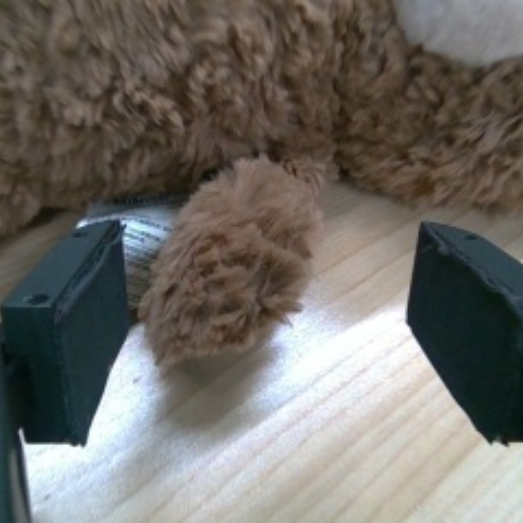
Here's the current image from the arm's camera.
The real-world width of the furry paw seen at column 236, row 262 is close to 1.4 inches.
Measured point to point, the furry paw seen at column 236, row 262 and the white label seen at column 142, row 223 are 1.8 inches apart.
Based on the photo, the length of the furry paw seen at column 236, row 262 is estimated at 2.1 inches.
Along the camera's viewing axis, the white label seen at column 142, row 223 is 5.7 inches out.
